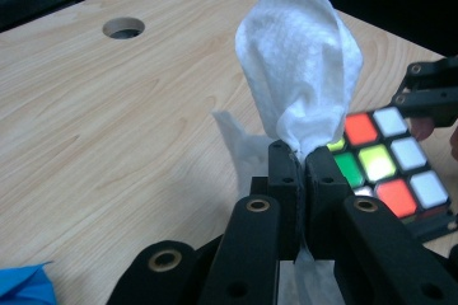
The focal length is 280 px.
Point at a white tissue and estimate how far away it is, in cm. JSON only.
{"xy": [298, 54], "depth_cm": 9.8}
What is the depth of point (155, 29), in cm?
35.1
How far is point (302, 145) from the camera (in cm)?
10.0
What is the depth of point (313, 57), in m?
0.097
